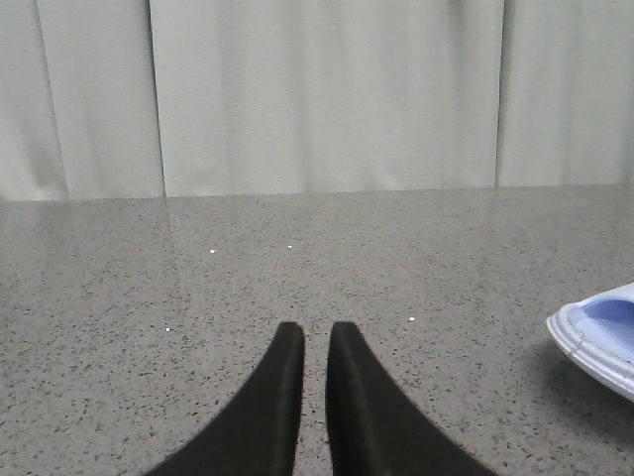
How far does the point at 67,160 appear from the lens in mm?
609

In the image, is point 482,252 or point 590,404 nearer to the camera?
point 590,404

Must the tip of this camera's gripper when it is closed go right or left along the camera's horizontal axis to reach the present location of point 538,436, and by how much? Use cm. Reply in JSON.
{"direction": "right", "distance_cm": 10.5}

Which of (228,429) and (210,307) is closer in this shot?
(228,429)

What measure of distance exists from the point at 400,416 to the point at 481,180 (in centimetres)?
62.6

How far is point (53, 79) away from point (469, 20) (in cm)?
49.6

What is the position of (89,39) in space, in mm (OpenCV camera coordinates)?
(-259, -203, 559)

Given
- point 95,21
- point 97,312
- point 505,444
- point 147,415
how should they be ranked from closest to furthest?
point 505,444 < point 147,415 < point 97,312 < point 95,21

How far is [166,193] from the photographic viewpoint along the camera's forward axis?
2.077ft

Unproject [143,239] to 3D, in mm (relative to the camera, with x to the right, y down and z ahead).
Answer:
(-176, 21, 493)

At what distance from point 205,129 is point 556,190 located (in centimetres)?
45.0

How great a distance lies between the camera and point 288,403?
79 mm

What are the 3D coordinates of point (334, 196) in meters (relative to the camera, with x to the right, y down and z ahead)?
(0.021, -0.028, 0.625)

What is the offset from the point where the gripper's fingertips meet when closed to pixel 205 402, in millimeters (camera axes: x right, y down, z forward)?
(-59, 64, 145)

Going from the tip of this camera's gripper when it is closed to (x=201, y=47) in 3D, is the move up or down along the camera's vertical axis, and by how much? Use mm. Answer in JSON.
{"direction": "up", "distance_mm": 231}

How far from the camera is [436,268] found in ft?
1.355

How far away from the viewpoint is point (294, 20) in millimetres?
588

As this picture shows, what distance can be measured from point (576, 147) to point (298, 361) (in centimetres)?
68.8

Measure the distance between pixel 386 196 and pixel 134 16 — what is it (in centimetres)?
36.4

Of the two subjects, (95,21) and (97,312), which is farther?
(95,21)

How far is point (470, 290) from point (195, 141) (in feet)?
1.271

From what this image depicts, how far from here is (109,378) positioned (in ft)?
0.924

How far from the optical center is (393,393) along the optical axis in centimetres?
8.3

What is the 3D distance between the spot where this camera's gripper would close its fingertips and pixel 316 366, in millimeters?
181

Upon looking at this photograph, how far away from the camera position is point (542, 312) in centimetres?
34.1

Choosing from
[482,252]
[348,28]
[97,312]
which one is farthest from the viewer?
[348,28]

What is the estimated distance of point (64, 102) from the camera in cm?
58.2
